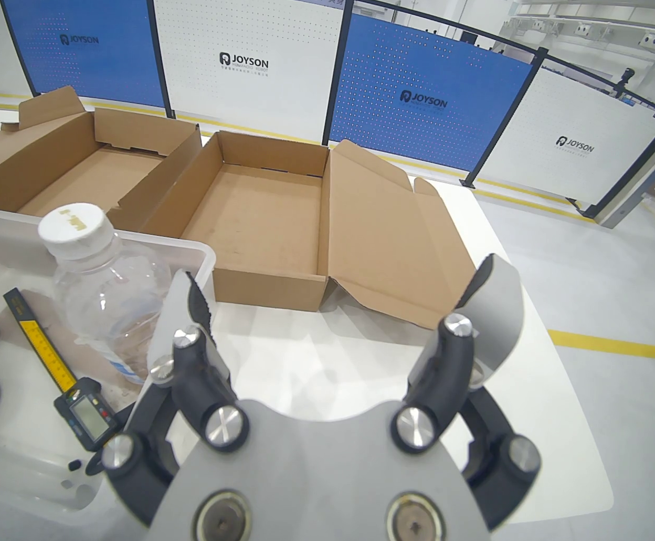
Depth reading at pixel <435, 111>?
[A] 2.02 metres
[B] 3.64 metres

A

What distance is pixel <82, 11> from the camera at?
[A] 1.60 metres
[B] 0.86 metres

A

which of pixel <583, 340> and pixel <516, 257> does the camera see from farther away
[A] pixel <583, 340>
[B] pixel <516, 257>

B

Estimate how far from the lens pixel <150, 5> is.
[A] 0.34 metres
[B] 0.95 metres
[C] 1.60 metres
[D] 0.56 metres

C

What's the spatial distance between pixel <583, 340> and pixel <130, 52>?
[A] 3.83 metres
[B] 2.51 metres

A

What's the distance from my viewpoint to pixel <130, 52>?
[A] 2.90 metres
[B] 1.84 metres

B

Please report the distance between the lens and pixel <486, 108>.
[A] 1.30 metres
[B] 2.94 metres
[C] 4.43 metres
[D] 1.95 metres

D

